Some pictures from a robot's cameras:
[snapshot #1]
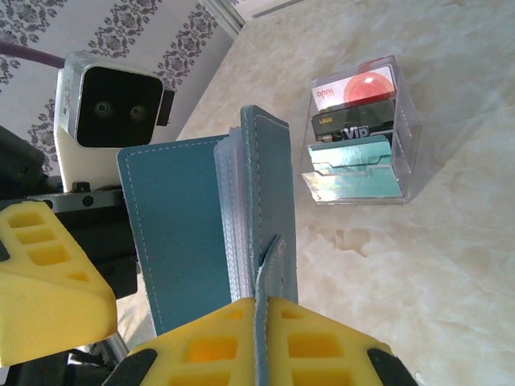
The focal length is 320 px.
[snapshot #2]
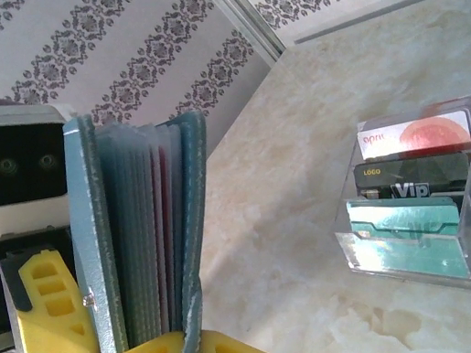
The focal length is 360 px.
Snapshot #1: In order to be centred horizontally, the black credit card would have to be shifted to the left.
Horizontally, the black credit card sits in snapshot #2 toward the right.
